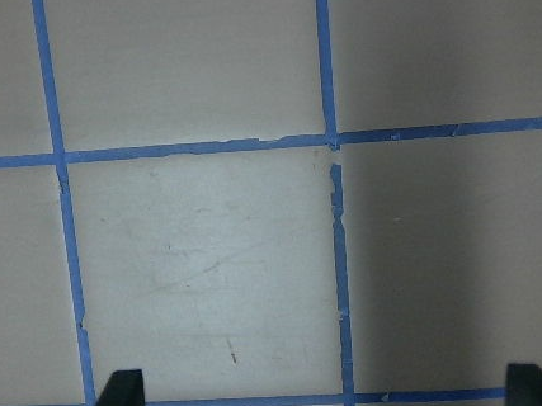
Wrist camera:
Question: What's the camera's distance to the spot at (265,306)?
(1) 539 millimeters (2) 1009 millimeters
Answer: 1

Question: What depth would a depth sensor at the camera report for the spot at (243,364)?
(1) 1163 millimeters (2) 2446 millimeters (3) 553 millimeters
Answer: 3

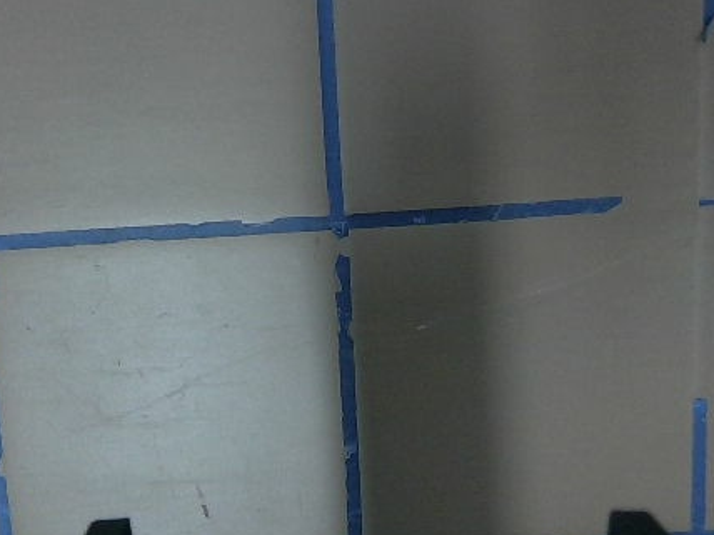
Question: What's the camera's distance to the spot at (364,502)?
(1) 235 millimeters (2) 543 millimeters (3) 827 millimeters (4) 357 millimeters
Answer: 2

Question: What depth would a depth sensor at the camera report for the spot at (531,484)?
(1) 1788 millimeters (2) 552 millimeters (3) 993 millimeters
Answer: 2

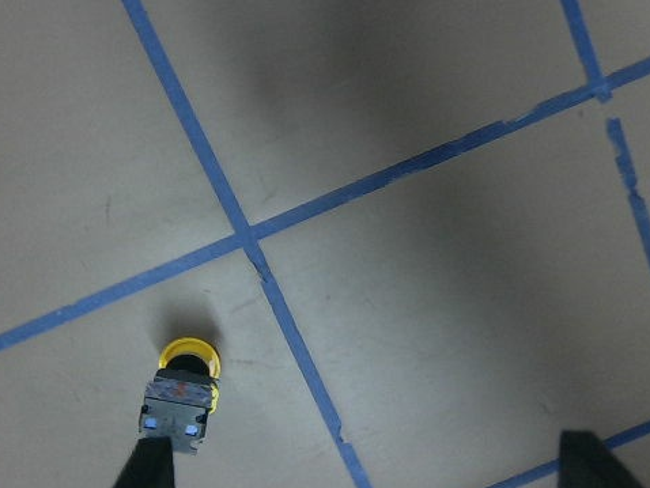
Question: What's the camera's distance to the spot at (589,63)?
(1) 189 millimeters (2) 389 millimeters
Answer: 2

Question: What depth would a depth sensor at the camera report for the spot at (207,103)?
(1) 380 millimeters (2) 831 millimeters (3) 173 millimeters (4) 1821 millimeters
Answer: 1

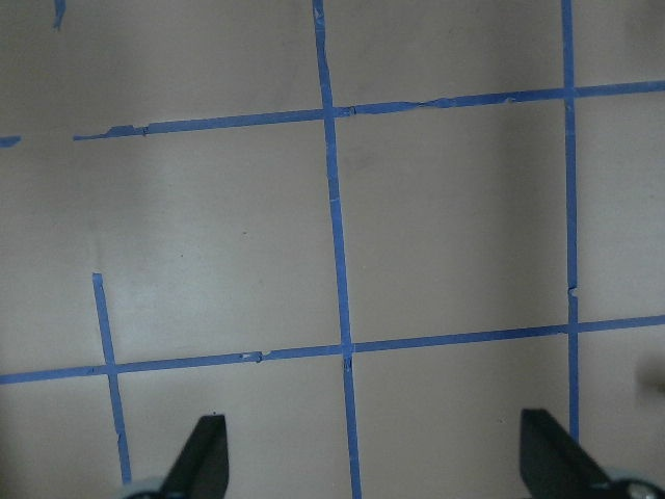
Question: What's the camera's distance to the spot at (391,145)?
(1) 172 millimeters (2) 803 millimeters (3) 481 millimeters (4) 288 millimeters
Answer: 3

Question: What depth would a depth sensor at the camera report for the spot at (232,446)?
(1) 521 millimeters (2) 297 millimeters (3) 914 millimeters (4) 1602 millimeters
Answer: 1

